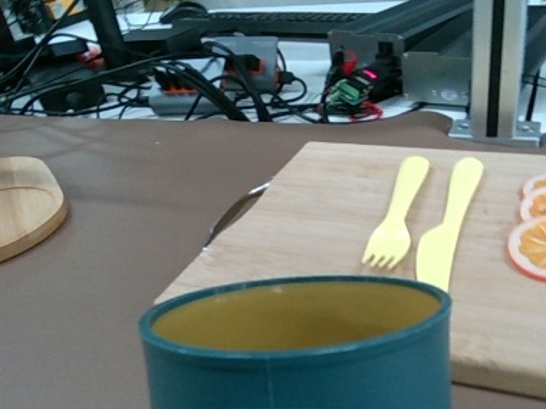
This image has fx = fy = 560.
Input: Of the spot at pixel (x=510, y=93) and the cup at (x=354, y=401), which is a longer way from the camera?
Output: The spot at pixel (x=510, y=93).
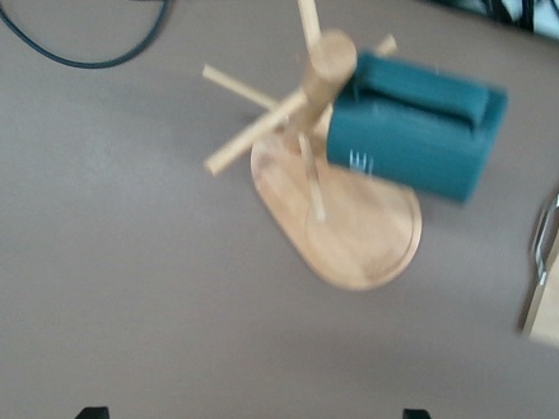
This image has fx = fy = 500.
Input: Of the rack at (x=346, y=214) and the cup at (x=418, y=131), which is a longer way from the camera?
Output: The rack.
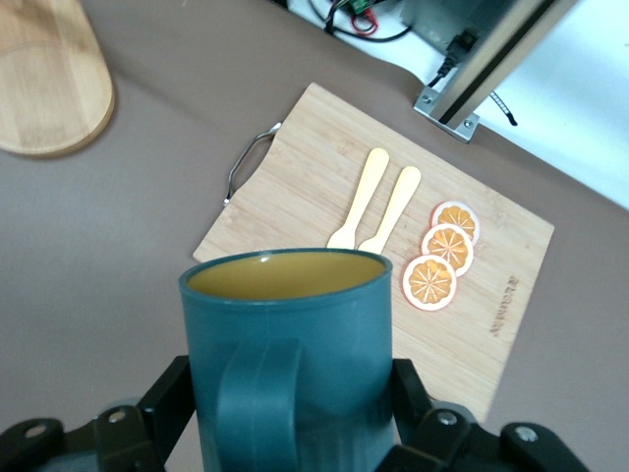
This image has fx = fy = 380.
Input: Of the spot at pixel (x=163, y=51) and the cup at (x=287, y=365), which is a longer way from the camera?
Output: The spot at pixel (x=163, y=51).
